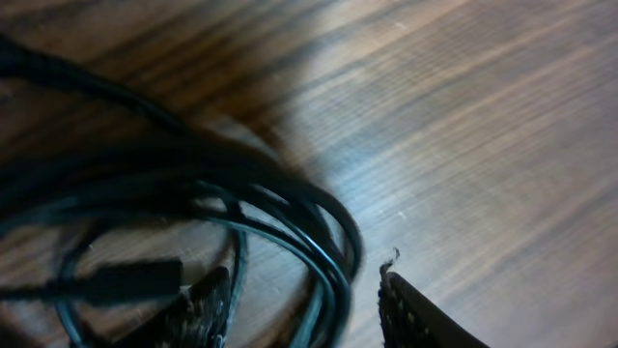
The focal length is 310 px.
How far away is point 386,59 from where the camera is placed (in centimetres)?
10.0

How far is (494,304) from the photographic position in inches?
7.24

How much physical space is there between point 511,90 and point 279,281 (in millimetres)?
119

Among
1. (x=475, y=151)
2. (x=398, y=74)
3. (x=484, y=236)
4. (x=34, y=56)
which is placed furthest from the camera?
(x=484, y=236)

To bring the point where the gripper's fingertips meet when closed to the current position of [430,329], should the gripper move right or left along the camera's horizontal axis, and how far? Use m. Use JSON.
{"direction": "right", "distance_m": 0.024}

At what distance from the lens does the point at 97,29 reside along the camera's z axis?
78 mm

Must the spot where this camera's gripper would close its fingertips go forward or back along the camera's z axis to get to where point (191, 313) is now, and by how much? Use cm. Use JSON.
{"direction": "back", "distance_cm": 3.0}

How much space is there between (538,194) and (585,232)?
5.6 centimetres

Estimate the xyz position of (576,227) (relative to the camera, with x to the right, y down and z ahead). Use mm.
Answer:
(146, 29, 170)

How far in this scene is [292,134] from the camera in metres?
0.104

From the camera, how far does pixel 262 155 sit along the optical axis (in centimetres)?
10.4

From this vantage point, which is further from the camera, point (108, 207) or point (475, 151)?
point (475, 151)

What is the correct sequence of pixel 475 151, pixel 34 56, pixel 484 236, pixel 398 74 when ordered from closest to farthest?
pixel 34 56
pixel 398 74
pixel 475 151
pixel 484 236

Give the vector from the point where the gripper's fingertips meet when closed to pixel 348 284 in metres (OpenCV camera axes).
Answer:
(0.017, 0.013, 0.039)

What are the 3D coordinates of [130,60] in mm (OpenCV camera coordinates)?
(-48, -30, 83)

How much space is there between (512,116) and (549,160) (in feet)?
0.122

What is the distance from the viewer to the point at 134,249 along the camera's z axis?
0.108 m

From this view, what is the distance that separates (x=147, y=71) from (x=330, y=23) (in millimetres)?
53

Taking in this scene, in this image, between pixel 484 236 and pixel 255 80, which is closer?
pixel 255 80

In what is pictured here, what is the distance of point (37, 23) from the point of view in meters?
0.075

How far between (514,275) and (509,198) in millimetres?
59

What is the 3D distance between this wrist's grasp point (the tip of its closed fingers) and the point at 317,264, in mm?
26

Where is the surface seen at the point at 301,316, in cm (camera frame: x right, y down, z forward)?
(-0.4, 6.6, 14.5)

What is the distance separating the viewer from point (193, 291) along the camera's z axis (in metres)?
0.075

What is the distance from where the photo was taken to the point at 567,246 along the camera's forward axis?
175mm

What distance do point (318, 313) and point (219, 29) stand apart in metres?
0.122

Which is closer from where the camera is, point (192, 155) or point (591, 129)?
point (192, 155)
